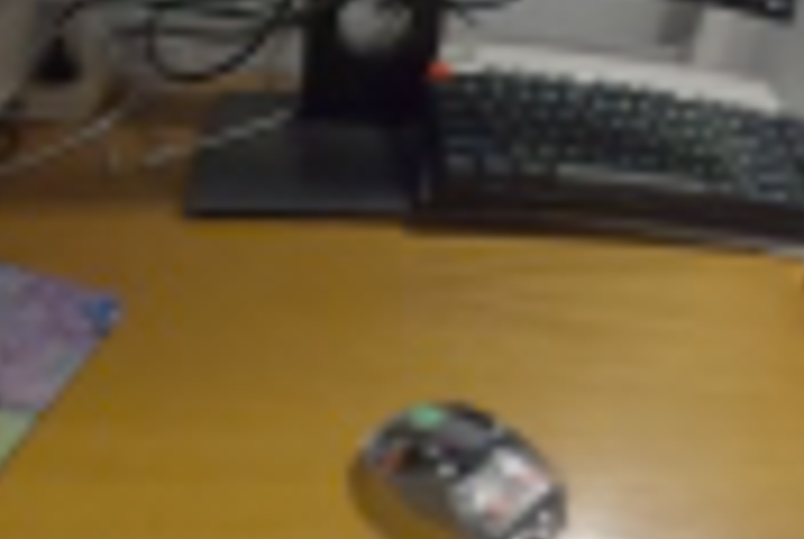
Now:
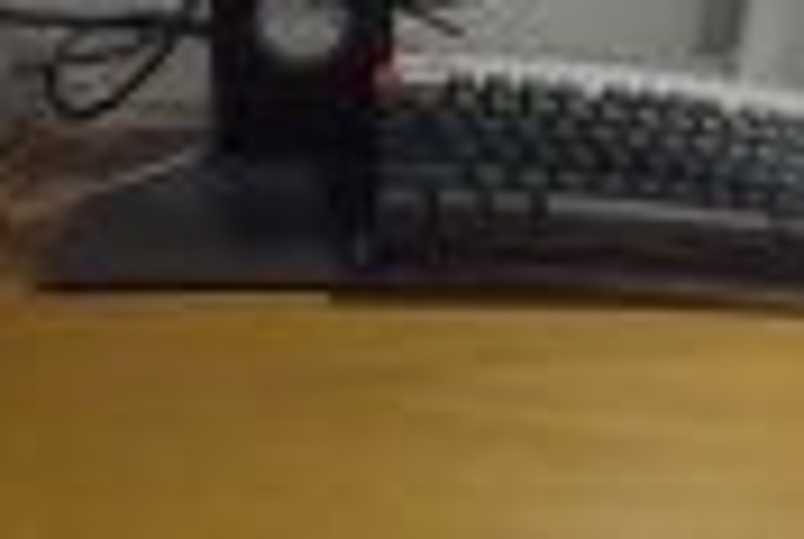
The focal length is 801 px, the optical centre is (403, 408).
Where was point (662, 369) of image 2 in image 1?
[629, 284]
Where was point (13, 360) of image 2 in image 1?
[186, 269]
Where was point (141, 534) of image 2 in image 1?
[315, 378]
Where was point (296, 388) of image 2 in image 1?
[395, 289]
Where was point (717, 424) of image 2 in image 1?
[665, 320]
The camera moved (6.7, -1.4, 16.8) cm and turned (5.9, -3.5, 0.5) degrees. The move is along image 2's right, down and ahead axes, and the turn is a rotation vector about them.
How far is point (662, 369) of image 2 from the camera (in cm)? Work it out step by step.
Match in image 1: (629, 284)
Lens distortion: too large to triangulate
Depth by eye ≈ 34.0 cm
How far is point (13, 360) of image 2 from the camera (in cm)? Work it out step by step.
Match in image 1: (186, 269)
Lens distortion: too large to triangulate
Depth by eye ≈ 32.3 cm
